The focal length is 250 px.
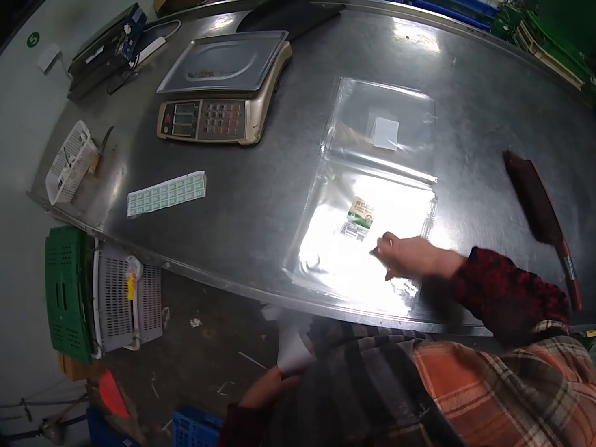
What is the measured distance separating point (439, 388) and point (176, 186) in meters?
0.662

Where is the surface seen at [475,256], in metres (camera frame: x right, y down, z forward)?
(0.269, 0.052, 0.307)

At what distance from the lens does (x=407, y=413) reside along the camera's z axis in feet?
0.497

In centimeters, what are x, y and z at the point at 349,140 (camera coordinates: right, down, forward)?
(11.7, -19.2, 54.7)

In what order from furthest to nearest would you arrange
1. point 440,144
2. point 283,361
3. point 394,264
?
point 440,144, point 394,264, point 283,361

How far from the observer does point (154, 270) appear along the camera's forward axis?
1303 millimetres

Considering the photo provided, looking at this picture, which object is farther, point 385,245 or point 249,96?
point 249,96

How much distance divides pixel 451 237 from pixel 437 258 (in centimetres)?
14.8

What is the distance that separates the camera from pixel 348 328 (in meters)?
0.431

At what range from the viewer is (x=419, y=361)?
0.671ft

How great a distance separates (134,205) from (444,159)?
32.29 inches

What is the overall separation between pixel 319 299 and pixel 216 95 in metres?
0.529

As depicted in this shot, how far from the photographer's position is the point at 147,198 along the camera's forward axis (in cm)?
59.1

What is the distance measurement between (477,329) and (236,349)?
1153mm

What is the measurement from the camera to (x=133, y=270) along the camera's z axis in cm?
107.1

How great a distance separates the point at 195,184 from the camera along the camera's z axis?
0.578 meters

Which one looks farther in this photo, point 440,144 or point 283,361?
point 440,144

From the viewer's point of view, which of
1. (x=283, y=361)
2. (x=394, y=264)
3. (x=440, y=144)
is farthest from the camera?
(x=440, y=144)

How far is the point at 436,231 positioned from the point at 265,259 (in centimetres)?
36.5

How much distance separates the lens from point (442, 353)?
207mm

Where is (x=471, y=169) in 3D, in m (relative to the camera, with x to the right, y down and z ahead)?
(0.426, -0.134, 0.496)

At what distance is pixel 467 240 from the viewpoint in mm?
461
